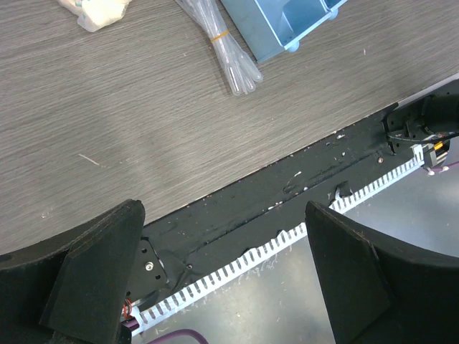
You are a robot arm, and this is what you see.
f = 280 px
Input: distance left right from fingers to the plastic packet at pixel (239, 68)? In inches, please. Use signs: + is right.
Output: 0.7
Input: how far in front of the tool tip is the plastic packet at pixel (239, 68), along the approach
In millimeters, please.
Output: 236
